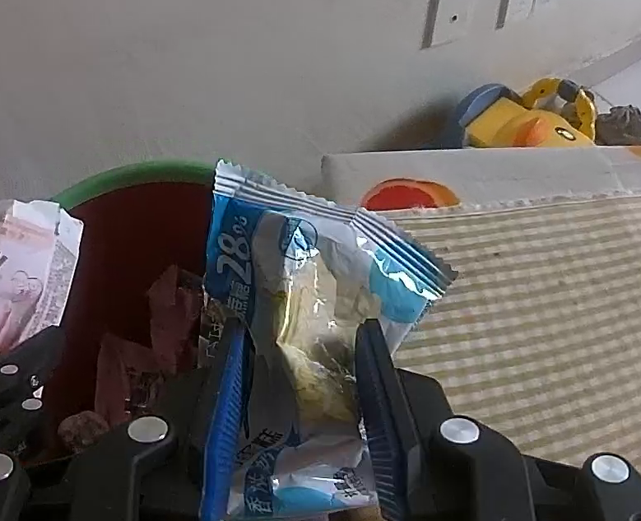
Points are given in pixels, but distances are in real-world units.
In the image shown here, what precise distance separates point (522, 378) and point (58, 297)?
0.240 meters

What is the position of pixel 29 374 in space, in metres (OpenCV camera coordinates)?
(-0.106, 0.044, 0.160)

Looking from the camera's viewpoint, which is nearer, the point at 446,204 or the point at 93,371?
the point at 446,204

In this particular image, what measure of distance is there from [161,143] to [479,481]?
556 mm

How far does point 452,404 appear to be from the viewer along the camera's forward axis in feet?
0.834

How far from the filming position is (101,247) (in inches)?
13.26

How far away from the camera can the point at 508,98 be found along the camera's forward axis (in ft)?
2.627

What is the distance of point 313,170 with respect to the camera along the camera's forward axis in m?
0.755

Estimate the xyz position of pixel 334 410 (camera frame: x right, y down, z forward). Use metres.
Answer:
(0.003, 0.033, 0.108)

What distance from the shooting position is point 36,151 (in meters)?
0.459

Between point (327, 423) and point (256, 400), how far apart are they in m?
0.017

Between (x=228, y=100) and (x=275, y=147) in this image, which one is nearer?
(x=228, y=100)

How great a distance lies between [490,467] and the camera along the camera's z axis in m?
0.070

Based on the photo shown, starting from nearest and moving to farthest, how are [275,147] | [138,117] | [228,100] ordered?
[138,117] → [228,100] → [275,147]

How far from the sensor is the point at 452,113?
86.3 centimetres

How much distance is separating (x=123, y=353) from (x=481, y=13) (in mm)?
701

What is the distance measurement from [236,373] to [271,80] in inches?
21.12

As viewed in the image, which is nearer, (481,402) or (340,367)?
(340,367)

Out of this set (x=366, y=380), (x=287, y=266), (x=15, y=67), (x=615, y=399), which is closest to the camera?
(x=366, y=380)

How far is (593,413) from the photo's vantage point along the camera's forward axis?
247 mm

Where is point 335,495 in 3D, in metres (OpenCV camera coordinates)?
(0.004, 0.057, 0.113)

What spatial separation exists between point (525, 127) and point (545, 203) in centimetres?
45.8

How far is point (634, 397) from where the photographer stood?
250mm
